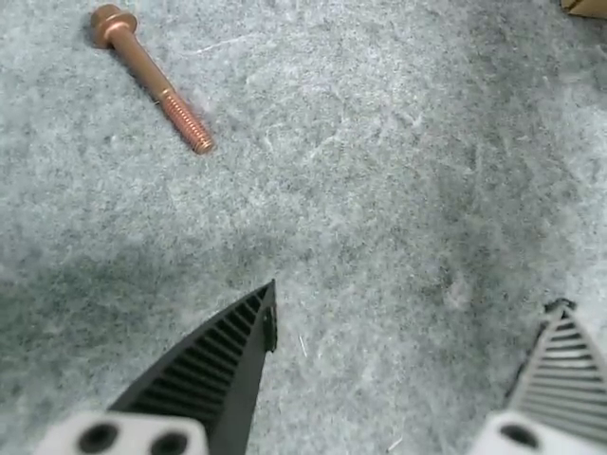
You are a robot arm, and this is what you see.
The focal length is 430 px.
- Let me know the depth of point (290, 108).
- 20.7 cm
- What's the range from the camera to the copper bolt at (152, 81)?
- 18.9 cm
- Need depth of point (263, 93) from the camera.
- 20.6 cm
